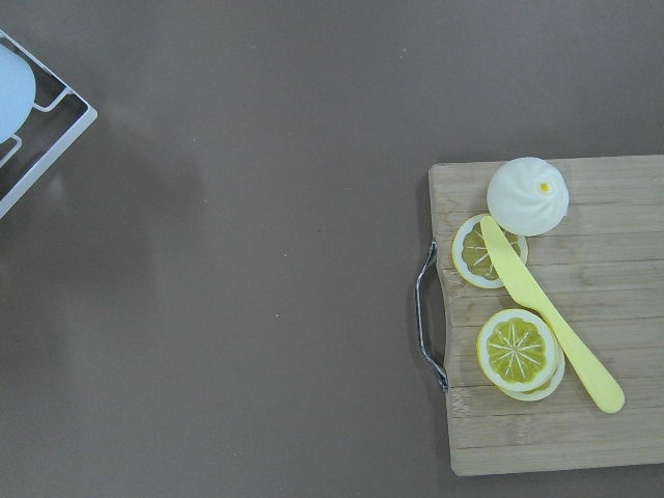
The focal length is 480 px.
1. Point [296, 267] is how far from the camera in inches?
15.2 in.
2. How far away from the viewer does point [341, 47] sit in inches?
Depth: 16.4 in.
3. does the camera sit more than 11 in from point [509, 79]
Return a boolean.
true
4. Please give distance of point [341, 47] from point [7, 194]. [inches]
The distance is about 11.8 in.
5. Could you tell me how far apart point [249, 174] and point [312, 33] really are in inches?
It comes to 5.4 in.
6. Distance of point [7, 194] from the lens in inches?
Estimated at 15.1 in.
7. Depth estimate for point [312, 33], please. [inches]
Close to 16.4 in.
